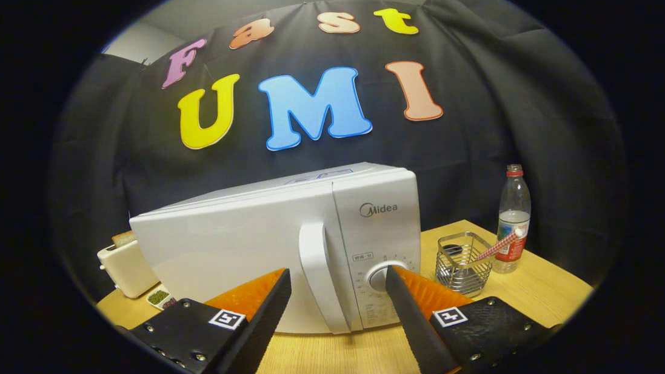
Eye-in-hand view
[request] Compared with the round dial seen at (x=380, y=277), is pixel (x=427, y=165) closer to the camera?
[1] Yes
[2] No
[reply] 2
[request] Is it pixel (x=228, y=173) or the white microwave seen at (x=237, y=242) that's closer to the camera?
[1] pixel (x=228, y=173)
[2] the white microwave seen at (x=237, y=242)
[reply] 2
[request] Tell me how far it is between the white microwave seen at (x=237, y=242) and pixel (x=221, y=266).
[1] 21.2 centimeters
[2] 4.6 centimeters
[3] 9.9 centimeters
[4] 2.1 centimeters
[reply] 2
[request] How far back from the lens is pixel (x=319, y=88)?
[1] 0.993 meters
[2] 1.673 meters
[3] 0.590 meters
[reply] 3
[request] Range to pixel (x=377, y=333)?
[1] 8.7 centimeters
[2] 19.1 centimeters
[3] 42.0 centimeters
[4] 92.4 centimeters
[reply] 2
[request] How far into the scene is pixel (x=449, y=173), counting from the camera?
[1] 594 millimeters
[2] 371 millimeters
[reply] 1
